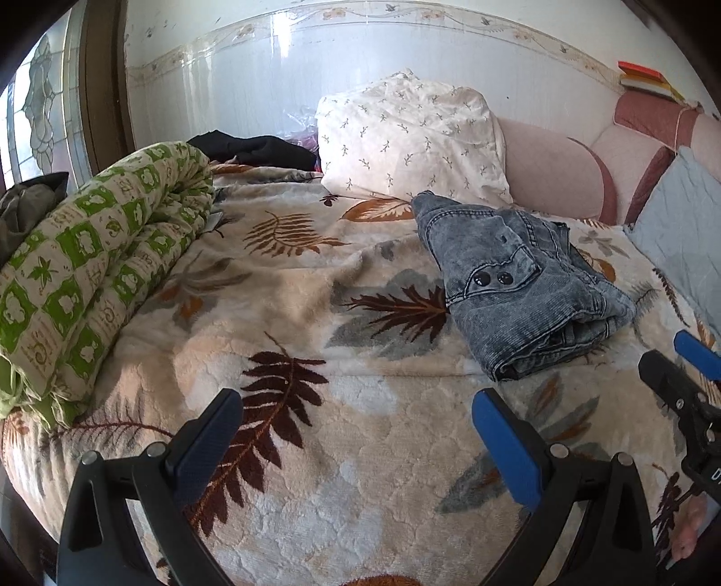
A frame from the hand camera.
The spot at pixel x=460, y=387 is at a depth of 19 centimetres.
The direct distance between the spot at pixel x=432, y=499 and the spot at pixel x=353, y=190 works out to 48 centimetres.
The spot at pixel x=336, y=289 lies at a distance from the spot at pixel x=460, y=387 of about 15 centimetres.
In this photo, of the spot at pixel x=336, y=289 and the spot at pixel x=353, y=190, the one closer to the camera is the spot at pixel x=336, y=289.
